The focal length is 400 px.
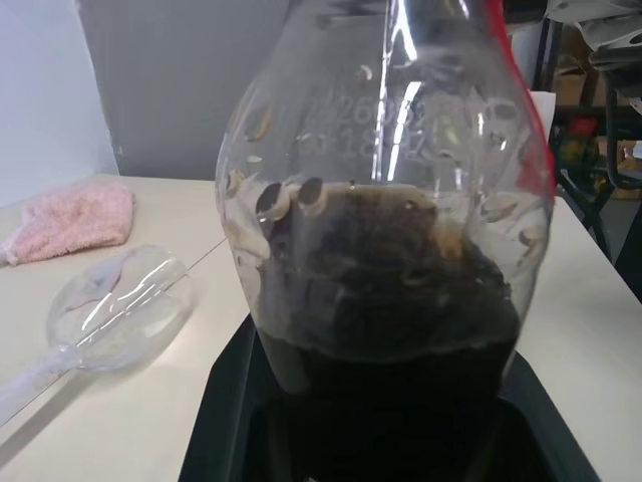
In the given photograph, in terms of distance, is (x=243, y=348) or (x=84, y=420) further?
(x=84, y=420)

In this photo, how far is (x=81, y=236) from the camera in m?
0.469

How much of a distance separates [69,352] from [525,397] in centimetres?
28.8

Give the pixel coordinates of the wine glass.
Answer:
[115,312]

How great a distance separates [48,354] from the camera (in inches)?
10.43

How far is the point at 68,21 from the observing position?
709 millimetres

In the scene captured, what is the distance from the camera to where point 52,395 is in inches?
10.28

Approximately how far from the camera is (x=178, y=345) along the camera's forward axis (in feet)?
0.981

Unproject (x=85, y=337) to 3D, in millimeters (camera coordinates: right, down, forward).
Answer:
(-163, 66, 277)

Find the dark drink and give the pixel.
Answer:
(390, 320)

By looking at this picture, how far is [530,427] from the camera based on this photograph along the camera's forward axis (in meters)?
0.060

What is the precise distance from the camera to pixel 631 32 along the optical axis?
0.231 meters

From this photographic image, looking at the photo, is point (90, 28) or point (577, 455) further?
point (90, 28)

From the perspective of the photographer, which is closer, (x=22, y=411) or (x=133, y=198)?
(x=22, y=411)

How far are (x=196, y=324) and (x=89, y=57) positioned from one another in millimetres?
690

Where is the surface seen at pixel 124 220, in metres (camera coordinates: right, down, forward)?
(-0.243, -0.031, 0.499)

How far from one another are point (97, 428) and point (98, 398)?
25 mm

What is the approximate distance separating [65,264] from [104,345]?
0.215 metres

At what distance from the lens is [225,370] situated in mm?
67
